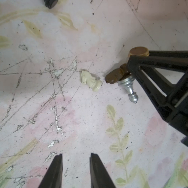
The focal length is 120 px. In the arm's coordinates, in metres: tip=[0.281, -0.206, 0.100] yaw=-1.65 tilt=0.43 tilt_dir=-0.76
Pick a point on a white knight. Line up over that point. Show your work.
White knight: pixel (90, 79)
Going straight down, the gripper lands at: (60, 122)
Gap right in the picture ≈ 0.042 m
Gap up in the picture ≈ 0.057 m
Picture right, in the arm's axes = (cos(yaw), sin(yaw)) = (cos(-1.65), sin(-1.65)) = (-0.079, -0.997)
Picture up, in the arm's axes = (-sin(yaw), cos(yaw)) = (0.997, -0.079)
Move = gap right · picture right + gap up · picture up = 0.042 · (-0.079, -0.997) + 0.057 · (0.997, -0.079) = (0.054, -0.046) m
New position = tip + move = (0.281, -0.206) + (0.054, -0.046) = (0.335, -0.252) m
Distance to move = √(0.054² + (-0.046)²) = 0.071 m
Already lined up (within 0.02 m)? 0.071 ≥ 0.02, so no
